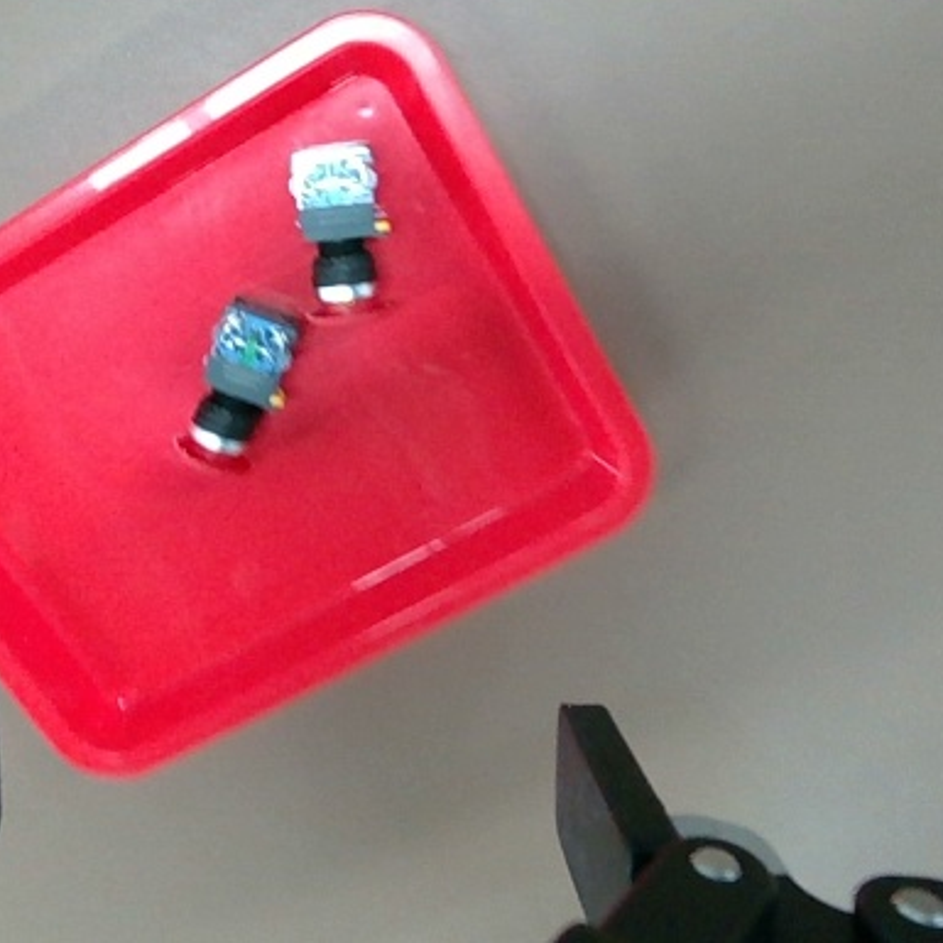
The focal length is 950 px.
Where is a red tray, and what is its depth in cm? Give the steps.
Pixel: (150, 593)
Edge pixels: (86, 175), (363, 660)
Apparent size = sqrt((363 - 86)^2 + (660 - 175)^2) = 559 px
True size ≈ 26.0 cm
Distance = focal length * true size / apparent size = 950 * 26.0 / 559 = 44.2 cm
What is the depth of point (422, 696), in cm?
49.2
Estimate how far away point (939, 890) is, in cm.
9.7
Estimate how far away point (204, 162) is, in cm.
41.9
